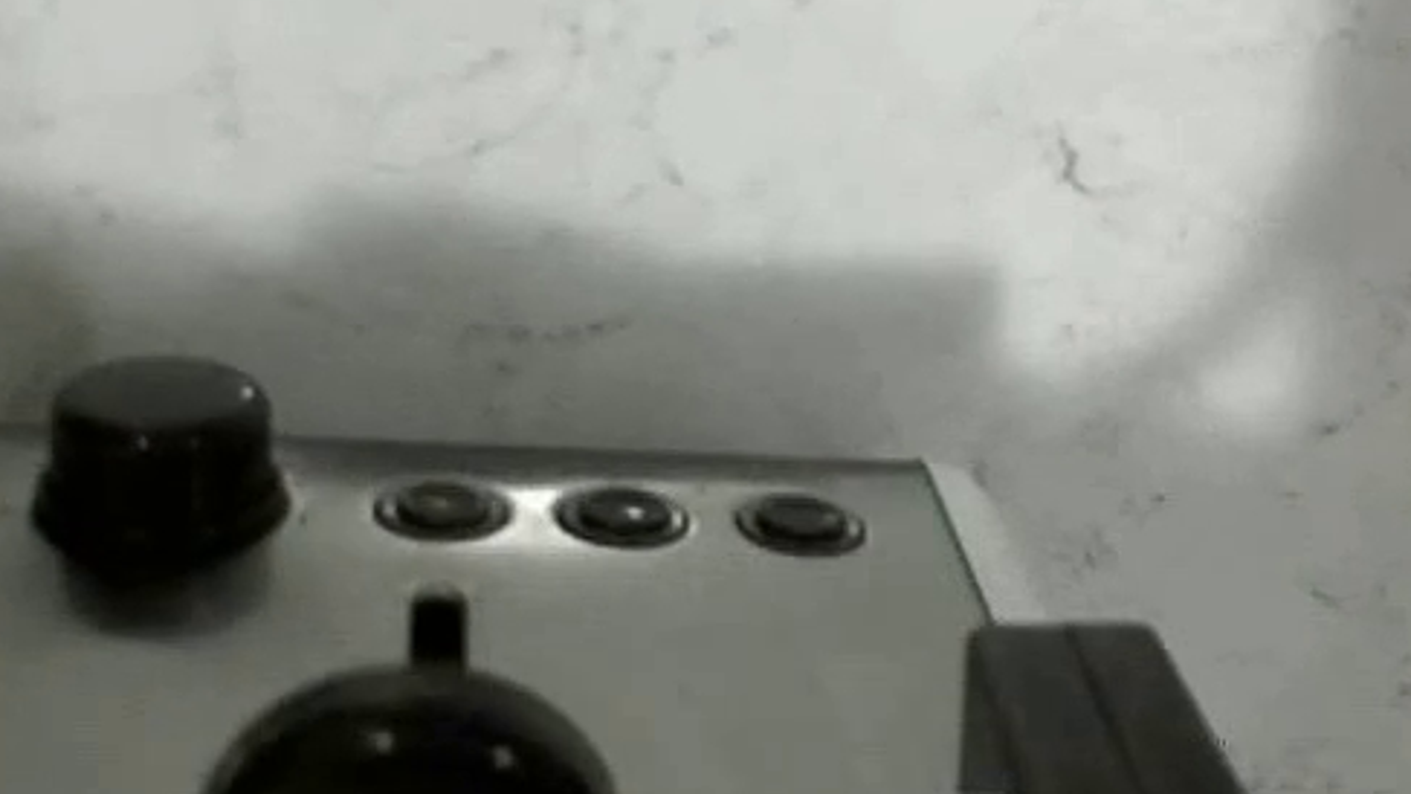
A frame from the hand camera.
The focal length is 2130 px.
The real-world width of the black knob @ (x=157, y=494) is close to 3 cm.
